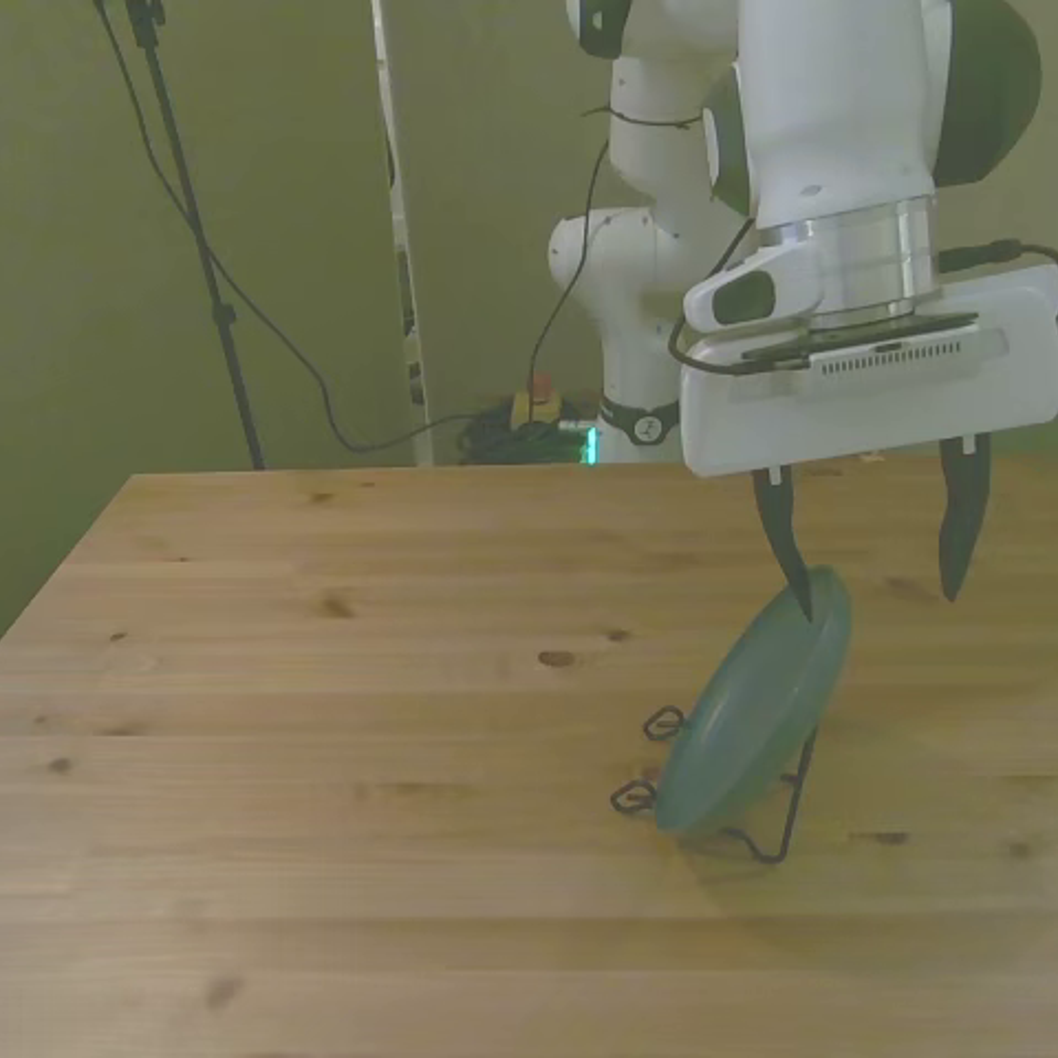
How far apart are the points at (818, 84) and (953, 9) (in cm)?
14.4
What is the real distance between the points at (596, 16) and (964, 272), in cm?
49.7
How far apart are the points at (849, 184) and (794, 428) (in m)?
0.123
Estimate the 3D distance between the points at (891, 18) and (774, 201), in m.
0.087
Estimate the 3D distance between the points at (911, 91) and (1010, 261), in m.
0.104
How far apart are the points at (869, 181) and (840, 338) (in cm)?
7.4
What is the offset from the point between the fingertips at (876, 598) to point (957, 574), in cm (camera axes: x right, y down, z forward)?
3.6, -1.5, -2.2
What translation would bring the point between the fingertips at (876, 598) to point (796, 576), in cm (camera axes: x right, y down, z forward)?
-4.9, -1.3, -0.9
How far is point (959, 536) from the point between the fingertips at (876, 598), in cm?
5.8
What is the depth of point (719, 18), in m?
0.619
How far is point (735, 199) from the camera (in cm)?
48.4
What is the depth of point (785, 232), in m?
0.419
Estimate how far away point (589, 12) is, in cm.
76.7
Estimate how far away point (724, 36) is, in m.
0.632
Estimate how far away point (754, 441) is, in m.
0.464
